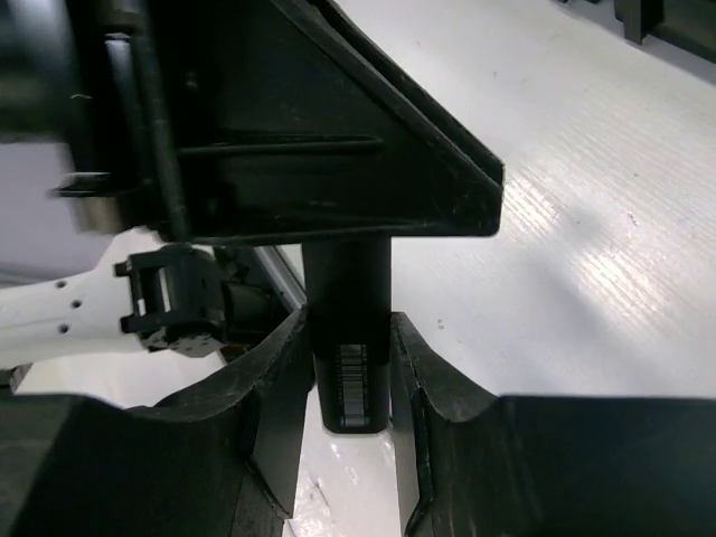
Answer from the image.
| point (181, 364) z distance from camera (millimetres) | 530 |
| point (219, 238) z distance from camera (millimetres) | 111 |
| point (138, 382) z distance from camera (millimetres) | 574 |
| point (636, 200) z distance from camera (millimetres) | 301 |
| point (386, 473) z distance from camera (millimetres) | 363 |
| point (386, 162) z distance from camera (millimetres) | 105 |
